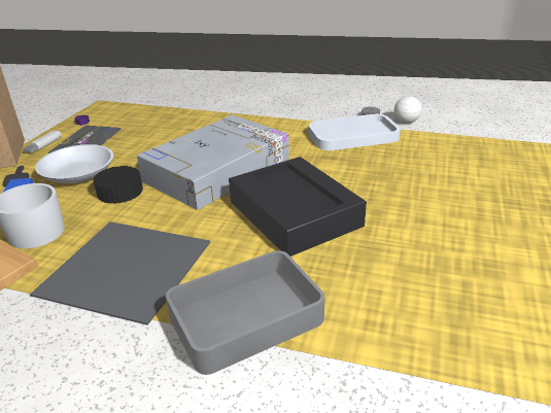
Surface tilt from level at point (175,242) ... 0 deg
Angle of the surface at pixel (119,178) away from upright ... 90 deg
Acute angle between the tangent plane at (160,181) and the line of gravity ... 0 deg
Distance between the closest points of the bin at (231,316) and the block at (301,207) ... 0.020 m
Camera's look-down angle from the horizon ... 32 deg
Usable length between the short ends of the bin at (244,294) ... 0.093 m
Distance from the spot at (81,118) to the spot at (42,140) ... 0.074 m
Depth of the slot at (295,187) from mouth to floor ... 0.006 m
